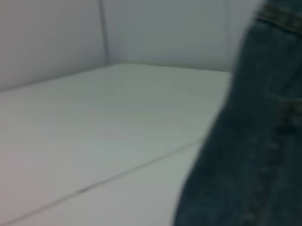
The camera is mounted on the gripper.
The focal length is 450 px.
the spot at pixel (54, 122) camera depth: 0.690 m
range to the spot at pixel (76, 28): 1.056 m
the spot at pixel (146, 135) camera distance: 0.572 m
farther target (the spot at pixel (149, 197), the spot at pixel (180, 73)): the spot at pixel (180, 73)
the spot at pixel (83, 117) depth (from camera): 0.697 m
